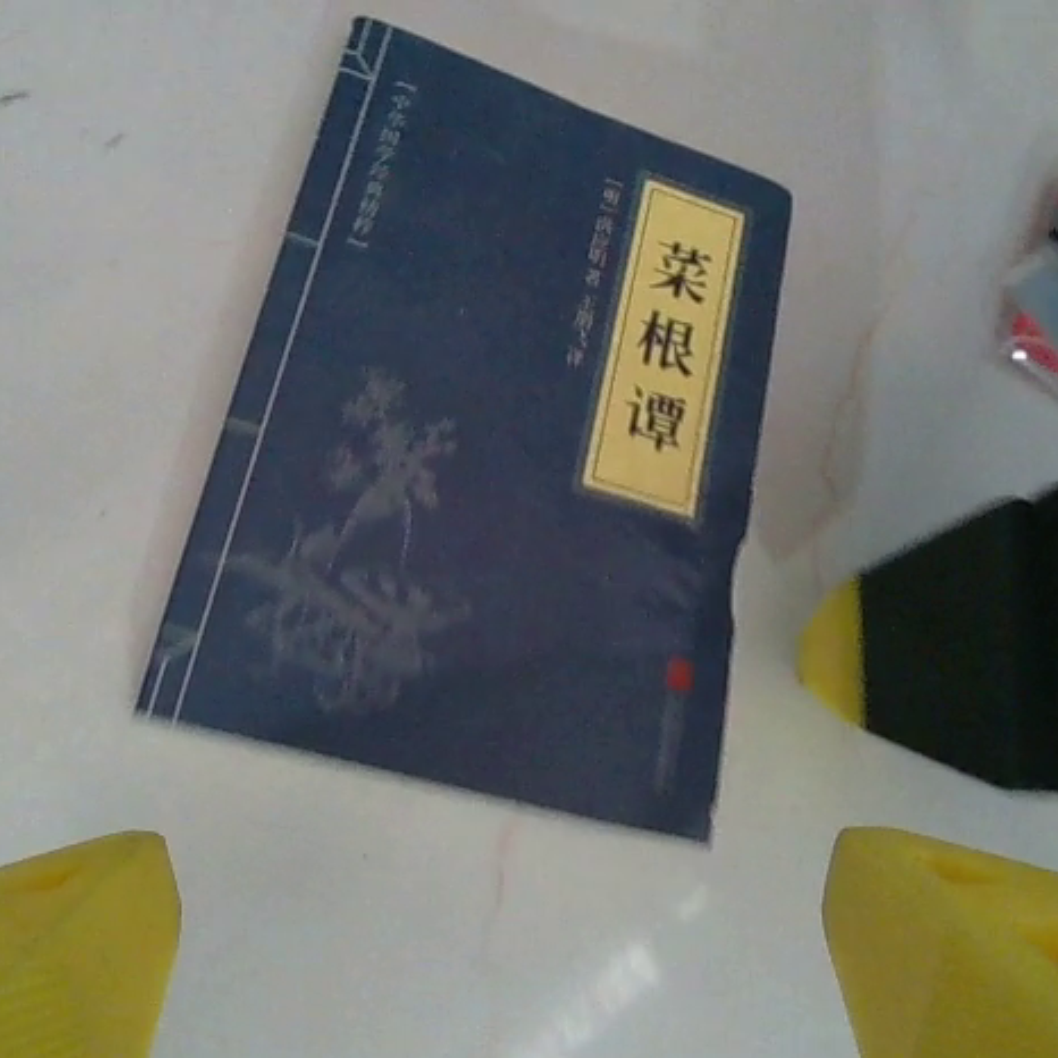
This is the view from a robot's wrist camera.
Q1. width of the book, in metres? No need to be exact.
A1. 0.13m

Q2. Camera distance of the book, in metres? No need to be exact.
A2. 0.22m

